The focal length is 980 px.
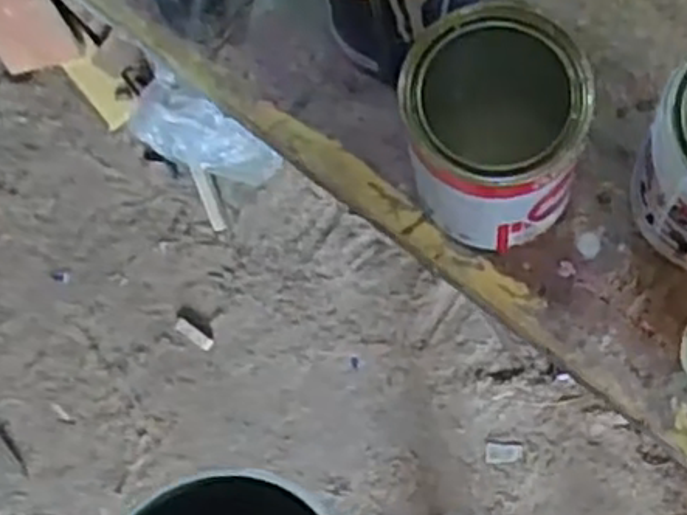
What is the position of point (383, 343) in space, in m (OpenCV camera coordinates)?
(0.070, 0.134, 1.495)

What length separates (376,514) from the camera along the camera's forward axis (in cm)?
144.4

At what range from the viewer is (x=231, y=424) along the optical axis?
151.1 cm

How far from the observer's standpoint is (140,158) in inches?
63.51

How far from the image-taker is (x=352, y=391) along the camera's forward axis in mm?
1488

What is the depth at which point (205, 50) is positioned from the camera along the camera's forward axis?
0.733 m

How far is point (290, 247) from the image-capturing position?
5.061 ft

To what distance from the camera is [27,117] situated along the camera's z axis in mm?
1672

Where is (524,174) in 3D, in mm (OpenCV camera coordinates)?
(106, -46, 555)

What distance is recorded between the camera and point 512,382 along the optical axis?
55.86 inches

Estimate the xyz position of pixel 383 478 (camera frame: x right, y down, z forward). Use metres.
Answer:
(0.067, 0.334, 1.457)

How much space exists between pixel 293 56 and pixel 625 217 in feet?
0.847

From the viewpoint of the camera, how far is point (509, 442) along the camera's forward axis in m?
1.418
